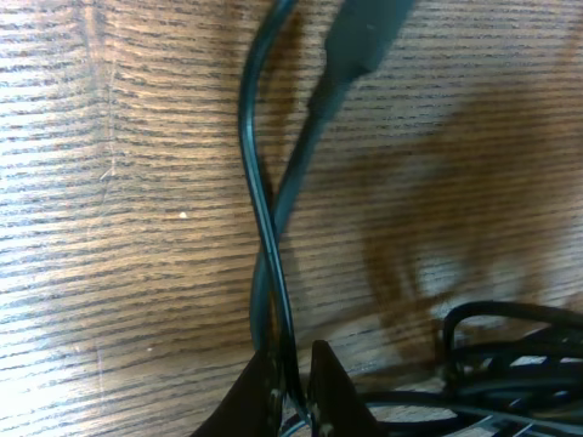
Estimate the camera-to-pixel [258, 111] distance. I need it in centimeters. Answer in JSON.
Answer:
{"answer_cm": 8.3}
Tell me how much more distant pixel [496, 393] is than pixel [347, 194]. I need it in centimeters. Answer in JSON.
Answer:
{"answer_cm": 3.2}
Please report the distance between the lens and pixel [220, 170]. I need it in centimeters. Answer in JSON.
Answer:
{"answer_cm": 8.4}
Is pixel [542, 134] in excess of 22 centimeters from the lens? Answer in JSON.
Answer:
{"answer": false}
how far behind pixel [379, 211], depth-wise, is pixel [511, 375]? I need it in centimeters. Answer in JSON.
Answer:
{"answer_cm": 2.8}
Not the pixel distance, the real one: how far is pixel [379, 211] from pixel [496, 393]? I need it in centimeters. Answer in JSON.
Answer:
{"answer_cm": 8.0}
